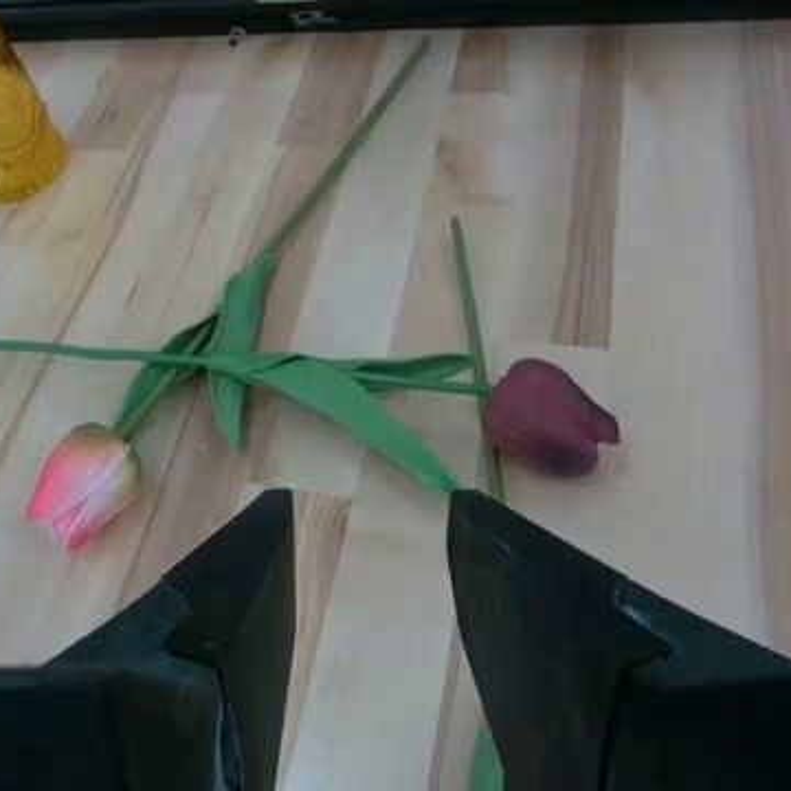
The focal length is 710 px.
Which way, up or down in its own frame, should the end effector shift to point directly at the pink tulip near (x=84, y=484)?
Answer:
Down.
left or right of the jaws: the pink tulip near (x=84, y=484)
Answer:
Left.
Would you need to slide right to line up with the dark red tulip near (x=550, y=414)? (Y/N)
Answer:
Y.
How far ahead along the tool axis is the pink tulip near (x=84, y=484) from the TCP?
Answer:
About 5.5 inches.
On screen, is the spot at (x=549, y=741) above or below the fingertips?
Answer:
Below.
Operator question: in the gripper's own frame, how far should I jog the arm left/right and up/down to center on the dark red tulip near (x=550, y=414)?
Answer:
2.9 inches right, 1.2 inches down.
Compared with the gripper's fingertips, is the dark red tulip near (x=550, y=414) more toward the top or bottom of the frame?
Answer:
Top.
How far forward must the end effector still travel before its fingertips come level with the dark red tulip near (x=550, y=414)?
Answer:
About 5.2 inches.
